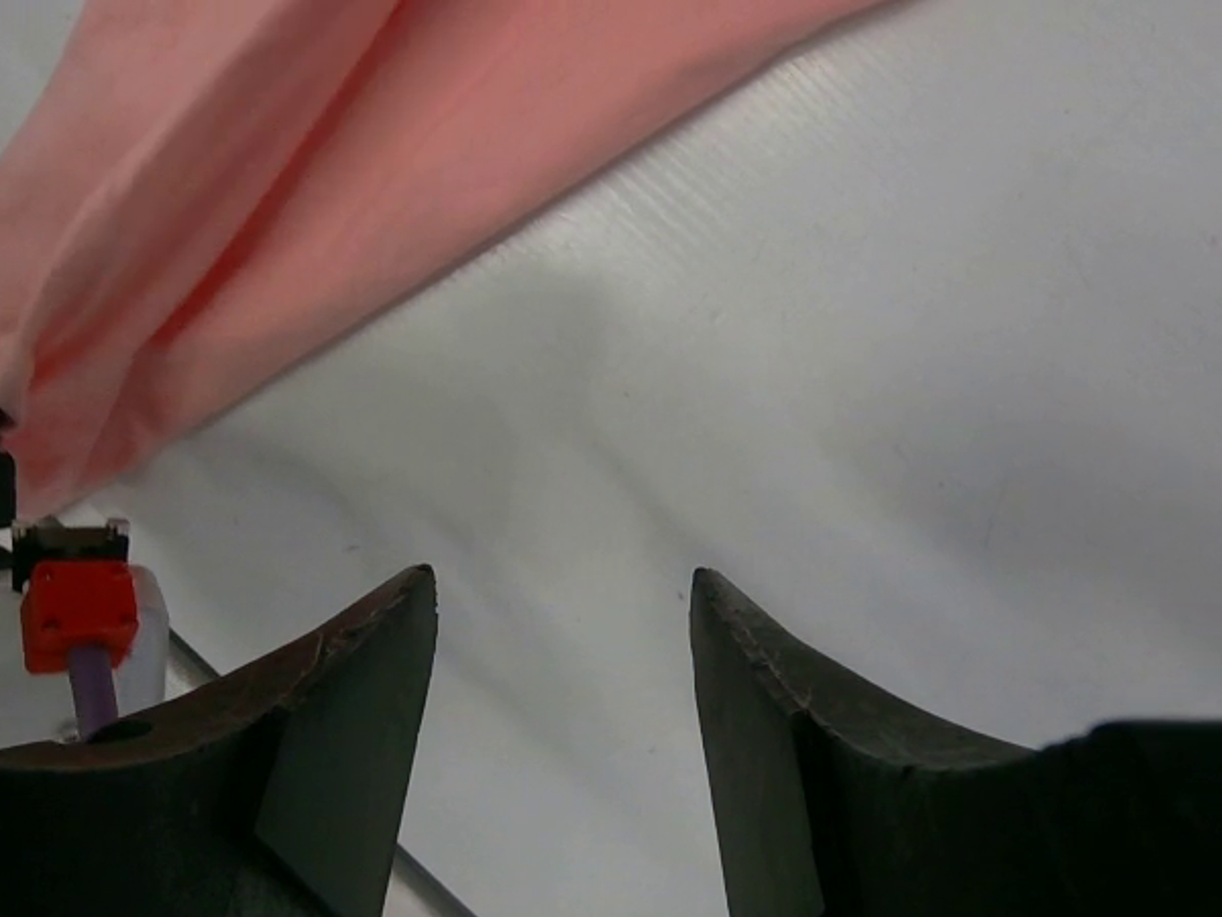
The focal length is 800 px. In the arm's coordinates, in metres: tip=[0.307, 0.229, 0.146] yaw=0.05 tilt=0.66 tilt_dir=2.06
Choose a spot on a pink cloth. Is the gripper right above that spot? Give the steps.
Pink cloth: at (235, 174)
Going straight down, the gripper lands at: (701, 433)
Gap right in the picture ≈ -0.167 m
Gap up in the picture ≈ 0.086 m
Picture right, in the arm's axes = (cos(yaw), sin(yaw)) = (cos(0.05), sin(0.05)) = (0.999, 0.050)
Picture up, in the arm's axes = (-sin(yaw), cos(yaw)) = (-0.050, 0.999)
Move = gap right × picture right + gap up × picture up = -0.167 × (0.999, 0.050) + 0.086 × (-0.050, 0.999) = (-0.171, 0.078) m
Goal = tip + move = (0.307, 0.229) + (-0.171, 0.078) = (0.136, 0.307) m
Distance to move = √((-0.171)² + 0.078²) = 0.188 m
Lined up (within 0.02 m)? 0.188 ≥ 0.02, so no
